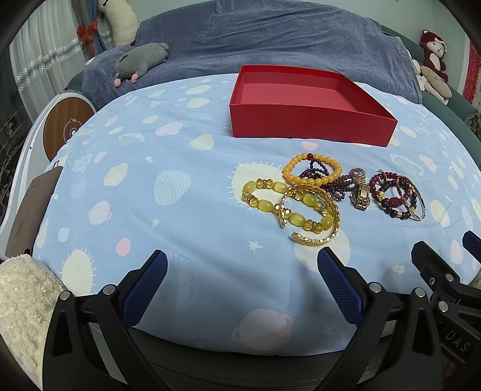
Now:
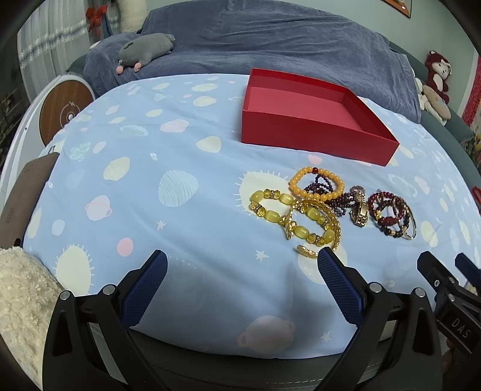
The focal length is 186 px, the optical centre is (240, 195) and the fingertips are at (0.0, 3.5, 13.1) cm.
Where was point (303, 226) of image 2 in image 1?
[298, 213]
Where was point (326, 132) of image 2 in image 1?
[320, 117]
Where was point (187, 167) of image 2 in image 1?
[181, 167]
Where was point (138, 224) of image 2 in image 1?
[135, 224]
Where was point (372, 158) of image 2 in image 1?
[371, 139]
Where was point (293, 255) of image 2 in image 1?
[289, 244]
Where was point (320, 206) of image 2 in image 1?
[316, 191]
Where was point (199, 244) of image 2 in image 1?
[192, 238]
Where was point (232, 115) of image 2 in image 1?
[224, 112]
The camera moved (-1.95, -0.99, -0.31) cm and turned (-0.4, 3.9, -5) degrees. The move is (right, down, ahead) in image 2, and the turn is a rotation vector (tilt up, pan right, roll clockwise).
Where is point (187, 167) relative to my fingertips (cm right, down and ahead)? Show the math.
Same point in image 1: (181, 167)
Lens distortion: too large to triangulate
Depth by eye ≈ 20.7 cm
Right of the camera ≈ -6.2 cm
Down from the camera ≈ -3.2 cm
From the fingertips = (right, down, depth) - fingertips = (-6.2, -3.2, 20.7) - (0.0, 3.5, 13.1) = (-6.2, -6.7, 7.6) cm
Would closing now pinch that exact spot? no
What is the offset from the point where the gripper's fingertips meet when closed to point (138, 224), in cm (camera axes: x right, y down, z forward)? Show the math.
Same point in image 1: (135, 224)
Lens distortion: too large to triangulate
Depth by eye ≈ 15.9 cm
Right of the camera ≈ -9.9 cm
Down from the camera ≈ 2.8 cm
From the fingertips = (right, down, depth) - fingertips = (-9.9, 2.8, 15.9) - (0.0, 3.5, 13.1) = (-9.9, -0.7, 2.8) cm
Would closing now pinch that exact spot? no
